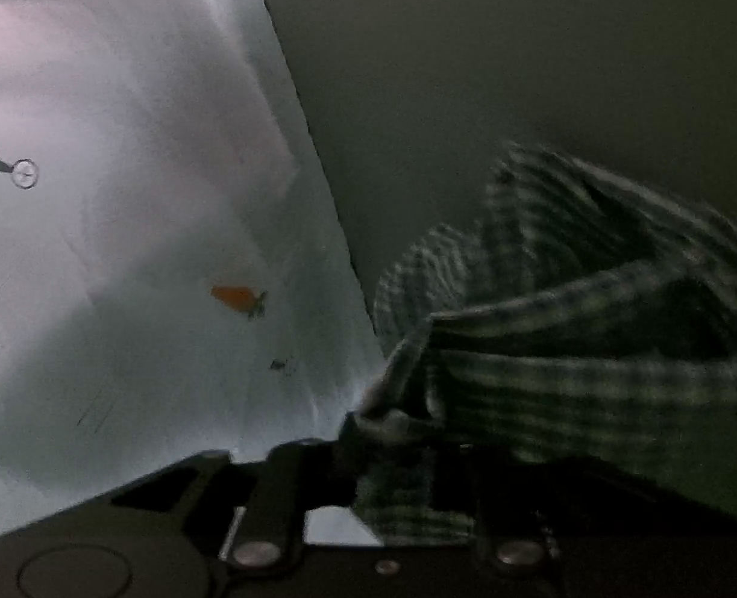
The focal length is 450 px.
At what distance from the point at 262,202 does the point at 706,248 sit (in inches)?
16.74

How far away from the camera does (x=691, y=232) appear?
0.484ft

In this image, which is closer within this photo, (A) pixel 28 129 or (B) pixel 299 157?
(A) pixel 28 129

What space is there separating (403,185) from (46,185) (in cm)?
31.9

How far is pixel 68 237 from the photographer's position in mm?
350

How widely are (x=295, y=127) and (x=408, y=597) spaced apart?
457mm

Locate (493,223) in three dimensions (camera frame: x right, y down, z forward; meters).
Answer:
(0.063, -0.039, 0.219)

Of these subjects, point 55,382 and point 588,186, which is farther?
point 55,382

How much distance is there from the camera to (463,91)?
23.6cm

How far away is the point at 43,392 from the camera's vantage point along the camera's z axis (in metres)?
0.376

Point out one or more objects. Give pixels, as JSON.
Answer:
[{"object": "garment", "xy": [594, 330]}]

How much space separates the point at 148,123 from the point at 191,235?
0.415 ft

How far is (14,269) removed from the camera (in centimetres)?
32.0

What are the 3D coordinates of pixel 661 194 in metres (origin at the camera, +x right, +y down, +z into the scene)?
(0.129, -0.048, 0.165)

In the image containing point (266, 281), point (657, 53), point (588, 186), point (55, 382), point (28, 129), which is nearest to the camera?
point (657, 53)

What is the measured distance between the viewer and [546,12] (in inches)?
6.19

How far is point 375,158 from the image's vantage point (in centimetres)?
36.8

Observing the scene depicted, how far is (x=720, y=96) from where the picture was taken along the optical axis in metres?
0.115
